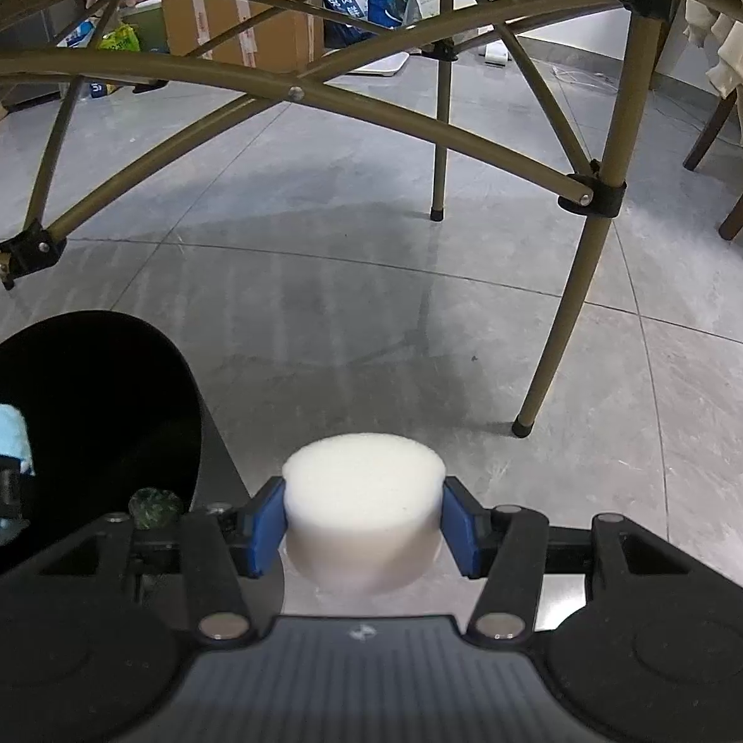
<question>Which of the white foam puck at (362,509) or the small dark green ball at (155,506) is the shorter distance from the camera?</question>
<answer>The white foam puck</answer>
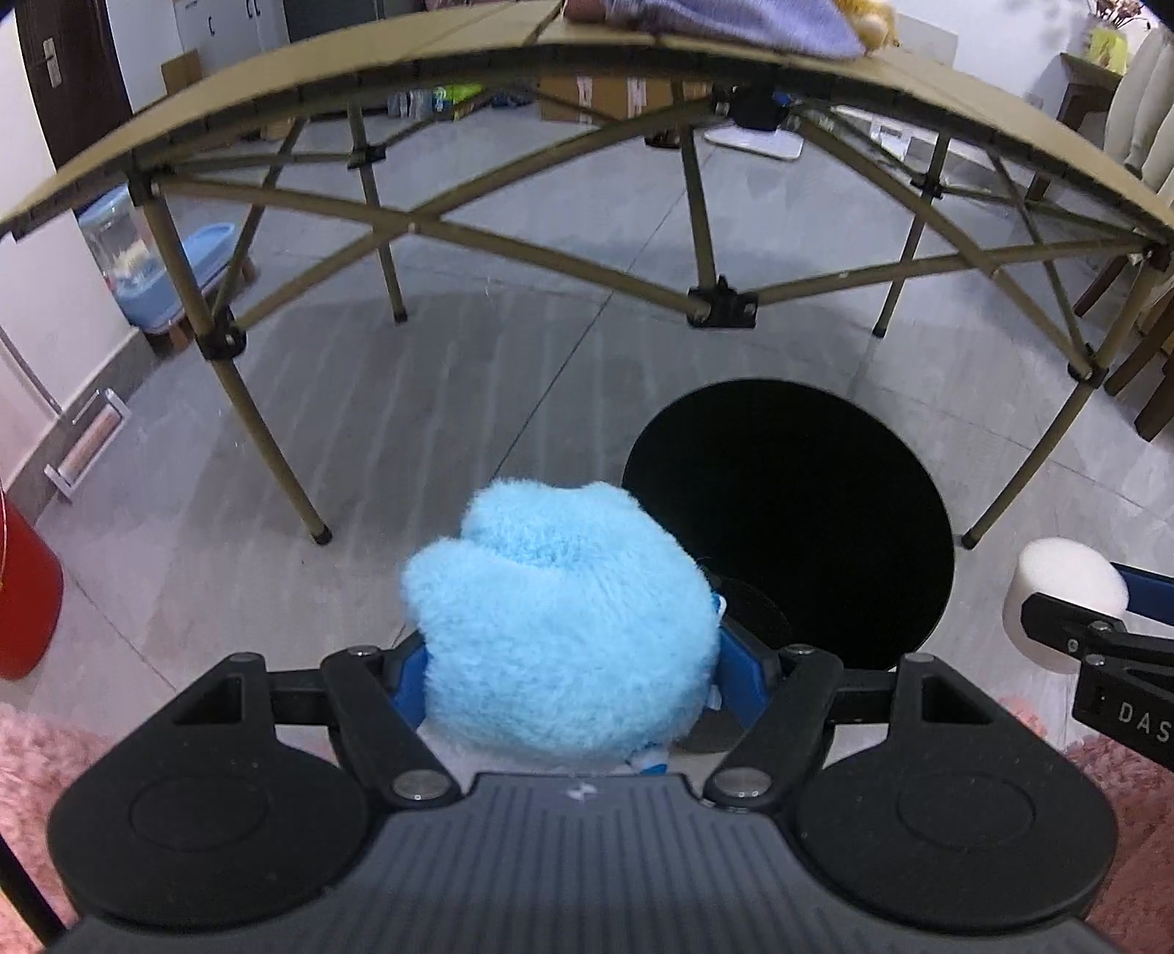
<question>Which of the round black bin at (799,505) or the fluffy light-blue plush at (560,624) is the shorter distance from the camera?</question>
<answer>The fluffy light-blue plush</answer>
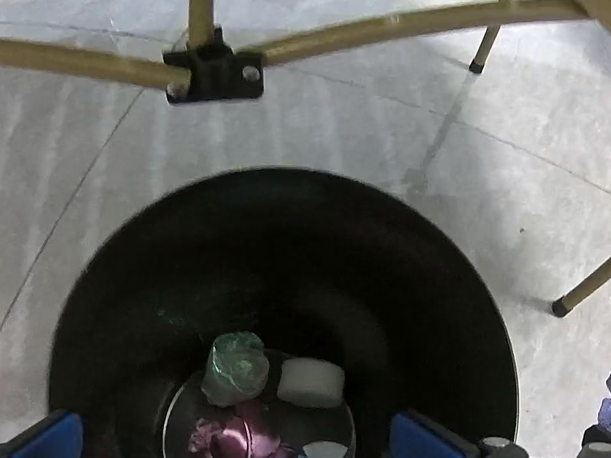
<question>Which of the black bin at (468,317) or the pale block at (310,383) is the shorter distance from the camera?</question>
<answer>The black bin</answer>
